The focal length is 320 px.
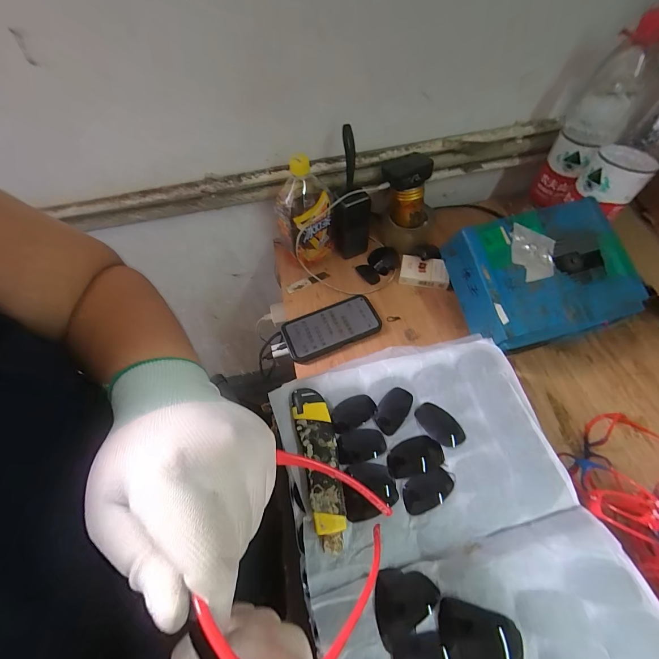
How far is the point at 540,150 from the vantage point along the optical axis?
2.132 ft

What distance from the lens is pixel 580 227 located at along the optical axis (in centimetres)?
48.8

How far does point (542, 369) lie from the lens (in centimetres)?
51.5

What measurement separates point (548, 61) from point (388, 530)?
809 mm

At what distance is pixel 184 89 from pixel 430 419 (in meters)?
0.59

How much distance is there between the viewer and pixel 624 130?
0.50m

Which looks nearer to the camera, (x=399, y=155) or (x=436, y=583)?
(x=436, y=583)

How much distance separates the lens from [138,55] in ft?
1.47

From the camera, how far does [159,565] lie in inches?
5.22

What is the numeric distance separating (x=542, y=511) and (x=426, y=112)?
0.64 m

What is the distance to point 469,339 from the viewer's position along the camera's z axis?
43.0cm

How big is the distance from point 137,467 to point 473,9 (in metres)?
0.52

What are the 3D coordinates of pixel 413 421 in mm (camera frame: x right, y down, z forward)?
(94, 103, 358)

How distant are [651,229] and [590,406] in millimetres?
364

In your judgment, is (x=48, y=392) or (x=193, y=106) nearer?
(x=48, y=392)

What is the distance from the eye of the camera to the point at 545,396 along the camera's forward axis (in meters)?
0.49

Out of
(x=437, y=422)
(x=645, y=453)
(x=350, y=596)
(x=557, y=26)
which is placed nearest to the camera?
(x=350, y=596)

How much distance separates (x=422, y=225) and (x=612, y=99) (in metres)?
0.34

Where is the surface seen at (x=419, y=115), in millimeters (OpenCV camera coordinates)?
(167, -398, 594)

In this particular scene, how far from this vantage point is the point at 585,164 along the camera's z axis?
556mm

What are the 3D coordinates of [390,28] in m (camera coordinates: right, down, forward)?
(0.062, -0.306, 0.325)

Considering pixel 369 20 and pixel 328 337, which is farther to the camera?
pixel 328 337

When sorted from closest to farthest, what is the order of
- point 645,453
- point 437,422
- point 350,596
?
point 350,596 → point 437,422 → point 645,453
